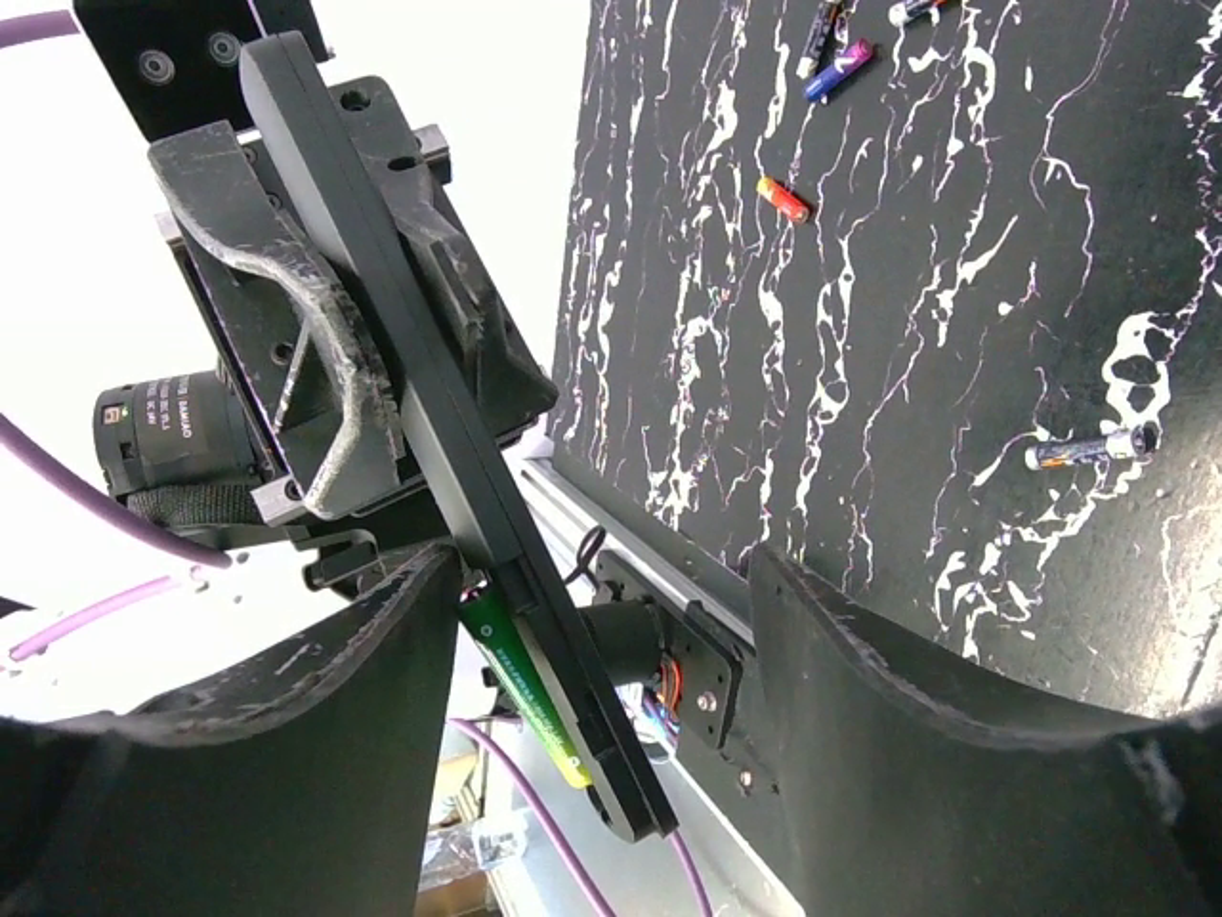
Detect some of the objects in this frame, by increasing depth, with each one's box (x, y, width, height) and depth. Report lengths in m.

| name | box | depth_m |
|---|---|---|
| black and white battery | [1025, 424, 134, 46] | 0.282 |
| purple battery | [804, 40, 70, 63] | 0.381 |
| orange battery | [756, 176, 55, 48] | 0.440 |

